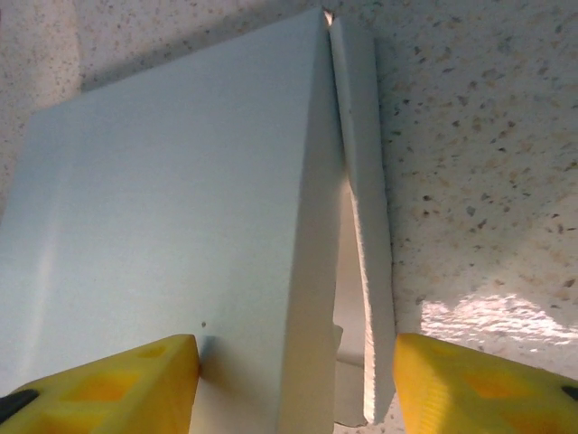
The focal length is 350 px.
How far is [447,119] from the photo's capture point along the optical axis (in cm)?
11.1

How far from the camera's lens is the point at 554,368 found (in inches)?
4.37

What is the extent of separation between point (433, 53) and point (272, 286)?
8.6 centimetres

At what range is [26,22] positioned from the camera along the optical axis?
0.24 metres

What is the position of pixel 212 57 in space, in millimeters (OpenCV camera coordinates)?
(-29, -62, 133)

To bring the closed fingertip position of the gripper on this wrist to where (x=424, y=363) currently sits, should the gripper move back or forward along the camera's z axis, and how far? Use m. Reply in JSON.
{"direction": "back", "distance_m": 0.021}

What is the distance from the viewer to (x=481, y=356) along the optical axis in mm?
74

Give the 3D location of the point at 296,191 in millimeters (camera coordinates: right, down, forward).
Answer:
(2, -9, 103)

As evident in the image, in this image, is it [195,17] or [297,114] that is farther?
[195,17]

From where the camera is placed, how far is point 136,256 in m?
0.14

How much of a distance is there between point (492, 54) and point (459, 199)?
4.3 cm

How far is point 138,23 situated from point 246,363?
0.570 feet

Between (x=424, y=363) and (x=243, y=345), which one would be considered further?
(x=243, y=345)

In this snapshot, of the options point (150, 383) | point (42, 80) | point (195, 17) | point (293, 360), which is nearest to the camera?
point (150, 383)

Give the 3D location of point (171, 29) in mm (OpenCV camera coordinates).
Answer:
(-57, -91, 166)

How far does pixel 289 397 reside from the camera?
0.09 meters

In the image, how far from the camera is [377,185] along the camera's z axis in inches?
4.83

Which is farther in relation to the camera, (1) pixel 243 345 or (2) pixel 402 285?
(2) pixel 402 285

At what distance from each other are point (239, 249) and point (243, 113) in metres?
0.05

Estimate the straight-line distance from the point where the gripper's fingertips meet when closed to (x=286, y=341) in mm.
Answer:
4

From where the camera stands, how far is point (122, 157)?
0.16m

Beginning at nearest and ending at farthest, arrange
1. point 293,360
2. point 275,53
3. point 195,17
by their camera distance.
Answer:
point 293,360 → point 275,53 → point 195,17

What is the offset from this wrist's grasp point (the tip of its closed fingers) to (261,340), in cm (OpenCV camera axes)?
(-0.9, -0.2, 0.3)

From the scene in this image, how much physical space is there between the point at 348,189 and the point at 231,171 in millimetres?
40

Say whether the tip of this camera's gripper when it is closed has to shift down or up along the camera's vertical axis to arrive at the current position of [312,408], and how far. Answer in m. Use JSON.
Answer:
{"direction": "down", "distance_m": 0.018}

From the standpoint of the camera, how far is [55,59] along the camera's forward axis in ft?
0.75

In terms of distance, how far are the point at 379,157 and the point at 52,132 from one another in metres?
0.19
